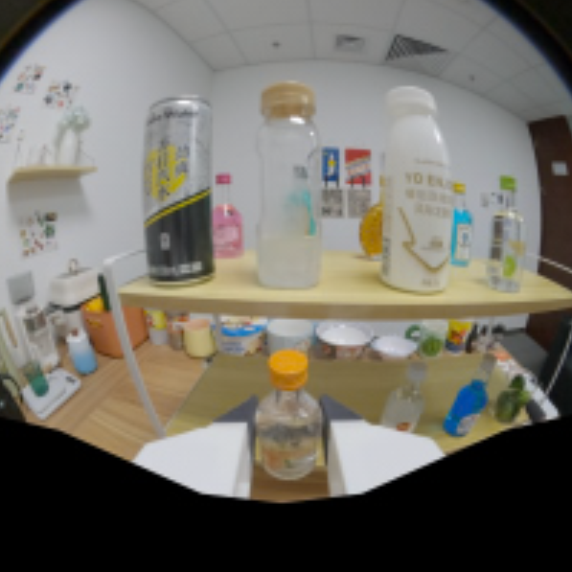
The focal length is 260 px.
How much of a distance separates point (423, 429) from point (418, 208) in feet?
0.779

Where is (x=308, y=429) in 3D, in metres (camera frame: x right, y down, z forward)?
(0.010, 0.064, 0.098)

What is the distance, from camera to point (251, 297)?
15.1 cm

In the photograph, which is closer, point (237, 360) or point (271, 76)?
point (237, 360)

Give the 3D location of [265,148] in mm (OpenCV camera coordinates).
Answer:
(-13, -88, 143)

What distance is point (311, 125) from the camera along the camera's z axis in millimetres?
143

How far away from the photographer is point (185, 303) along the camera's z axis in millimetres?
155

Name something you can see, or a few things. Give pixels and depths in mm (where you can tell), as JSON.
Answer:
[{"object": "blue bottle", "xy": [464, 406], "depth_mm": 184}, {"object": "tall white bottle", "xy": [415, 191], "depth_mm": 133}, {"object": "dark door", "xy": [561, 199]}, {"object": "pale wooden shelf", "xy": [349, 297], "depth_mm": 148}, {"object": "small clear bottle", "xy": [288, 432]}]

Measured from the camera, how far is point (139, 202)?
112.0 centimetres

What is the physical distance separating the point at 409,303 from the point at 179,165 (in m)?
0.172

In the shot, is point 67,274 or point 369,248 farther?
point 67,274

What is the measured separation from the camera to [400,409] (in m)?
0.186

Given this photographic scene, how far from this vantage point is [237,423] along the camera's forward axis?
9.2cm

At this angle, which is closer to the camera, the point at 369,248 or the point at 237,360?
the point at 369,248

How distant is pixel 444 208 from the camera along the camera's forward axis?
132 millimetres

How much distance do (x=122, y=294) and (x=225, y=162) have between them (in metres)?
1.997

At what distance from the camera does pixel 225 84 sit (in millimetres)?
1637

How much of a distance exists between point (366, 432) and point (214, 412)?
23.7cm
